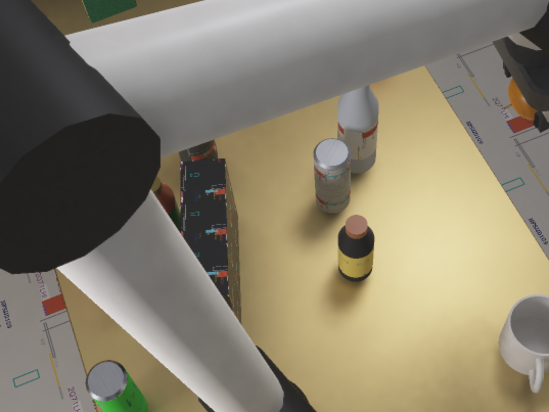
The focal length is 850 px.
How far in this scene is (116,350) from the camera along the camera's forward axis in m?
1.223

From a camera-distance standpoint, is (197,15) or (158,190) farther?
(158,190)

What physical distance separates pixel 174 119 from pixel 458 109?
205.5 centimetres

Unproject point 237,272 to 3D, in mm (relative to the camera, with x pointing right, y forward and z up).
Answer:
(-53, 1231, -96)

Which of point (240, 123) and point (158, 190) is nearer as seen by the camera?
point (240, 123)

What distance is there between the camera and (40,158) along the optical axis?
379 millimetres

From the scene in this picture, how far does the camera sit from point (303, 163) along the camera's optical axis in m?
1.355

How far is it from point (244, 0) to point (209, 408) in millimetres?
676

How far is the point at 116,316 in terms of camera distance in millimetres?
609

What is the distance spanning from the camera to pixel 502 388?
3.793 ft

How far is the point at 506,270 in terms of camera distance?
1.240 meters

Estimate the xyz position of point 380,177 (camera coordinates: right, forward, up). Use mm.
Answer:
(166, 1332, 45)

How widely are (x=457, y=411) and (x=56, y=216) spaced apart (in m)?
0.853

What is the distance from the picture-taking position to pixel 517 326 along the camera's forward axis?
1.193m

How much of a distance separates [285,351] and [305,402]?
17.3 centimetres

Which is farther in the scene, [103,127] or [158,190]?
[158,190]

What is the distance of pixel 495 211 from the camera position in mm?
1289
